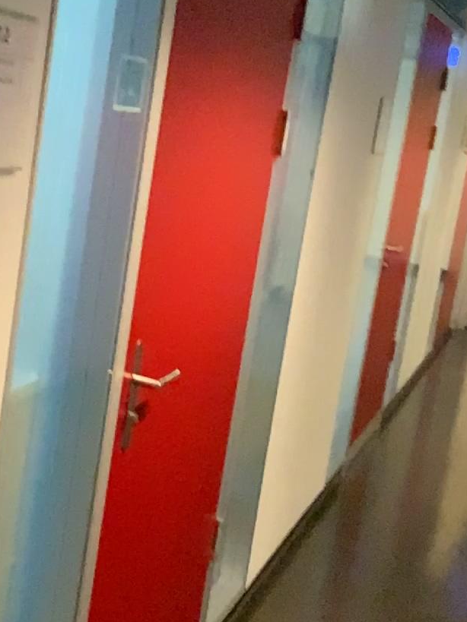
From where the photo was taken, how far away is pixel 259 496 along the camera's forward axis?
3989 mm

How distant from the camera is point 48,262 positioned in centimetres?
224

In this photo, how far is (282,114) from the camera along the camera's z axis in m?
3.42

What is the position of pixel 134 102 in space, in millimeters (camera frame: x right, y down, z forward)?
(-182, -382, 2218)

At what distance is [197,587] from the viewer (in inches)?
133

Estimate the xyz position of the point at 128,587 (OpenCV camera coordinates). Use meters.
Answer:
(-0.24, 0.62, 2.74)

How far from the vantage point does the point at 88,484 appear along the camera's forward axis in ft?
7.92

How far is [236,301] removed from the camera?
3156mm

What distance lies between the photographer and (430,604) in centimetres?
425

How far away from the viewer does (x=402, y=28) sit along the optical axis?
4631 millimetres

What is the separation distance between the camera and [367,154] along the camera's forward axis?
15.1 ft
